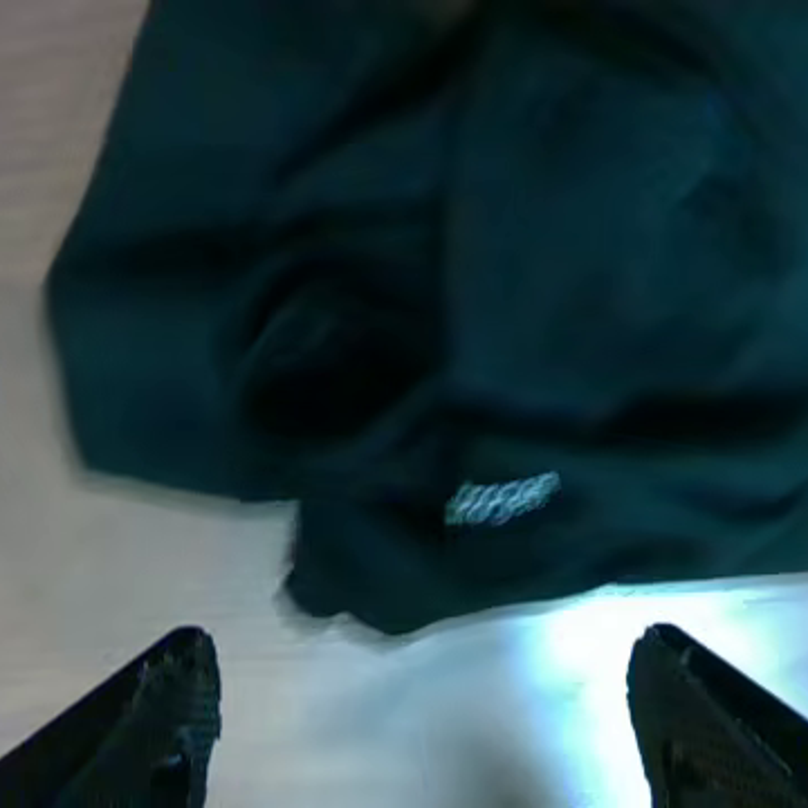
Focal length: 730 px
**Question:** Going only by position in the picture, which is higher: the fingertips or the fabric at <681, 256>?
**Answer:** the fabric at <681, 256>

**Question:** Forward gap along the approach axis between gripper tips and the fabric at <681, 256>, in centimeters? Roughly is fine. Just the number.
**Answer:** 16

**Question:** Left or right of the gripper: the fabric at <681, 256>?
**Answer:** right

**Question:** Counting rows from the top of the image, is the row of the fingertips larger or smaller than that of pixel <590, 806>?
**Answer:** smaller

